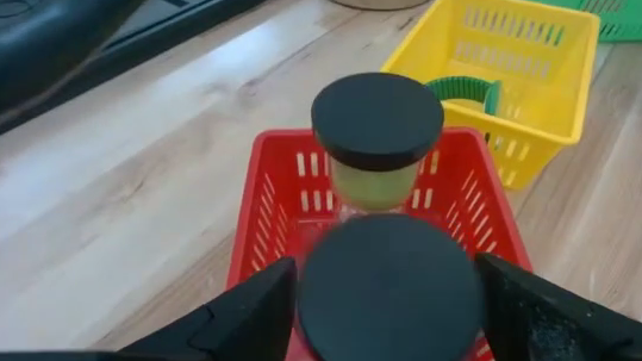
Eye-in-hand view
[request] Along the approach direction, how far must the gripper still advance to reach the black top cap located at 376,110?
[a] 3.2 centimeters [b] 1.7 centimeters
[reply] [a]
[request] Up or down, and how much, to bring the fingers in line with the black top cap located at 376,110 in the wrist camera picture?
[a] up by 4.1 centimeters [b] down by 4.1 centimeters
[reply] [a]
[request] Which way is the black top cap located at 376,110 from the fingertips, left or right, and how far? Give it in cm.
[reply] Left by 0.3 centimeters
